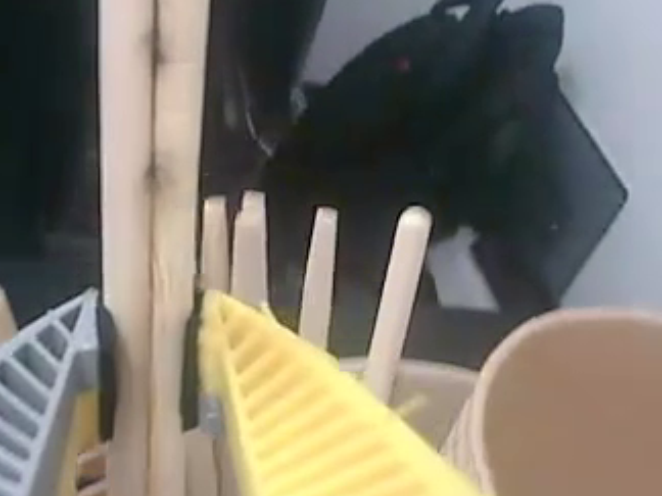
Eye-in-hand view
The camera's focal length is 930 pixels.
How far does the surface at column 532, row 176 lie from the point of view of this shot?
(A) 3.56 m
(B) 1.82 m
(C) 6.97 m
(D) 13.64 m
B
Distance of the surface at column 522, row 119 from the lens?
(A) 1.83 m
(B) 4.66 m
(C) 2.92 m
A
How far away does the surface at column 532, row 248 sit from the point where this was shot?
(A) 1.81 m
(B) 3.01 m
A
